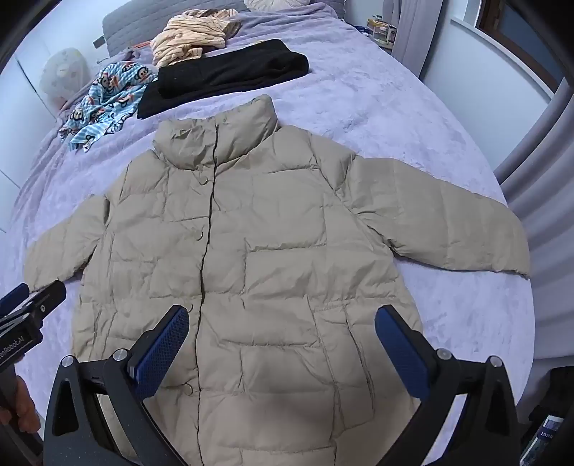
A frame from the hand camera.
> Is the surface at (270, 181) more distant from the camera than 80 cm? Write 1 for yes and 0 for no.
0
> Report the depth value at the surface at (278, 123). Answer in cm.
38.2 cm.
> Please compare the surface at (131, 282) and the surface at (431, 93) and say which is nearer to the camera.
The surface at (131, 282).
> How far is the surface at (278, 123) from the surface at (119, 121) in cm?
49.1 cm.
> Please determine how far apart the surface at (336, 153) and the surface at (431, 93) are. Answer in cm.
47.4 cm.
> The surface at (451, 321) to the surface at (131, 282), how far in cm?
48.4 cm.
> The surface at (336, 153) and the surface at (119, 121): which is further from the camera?
The surface at (119, 121).
> What depth would a depth sensor at the camera report for the surface at (451, 321) in cm?
24.4 cm.
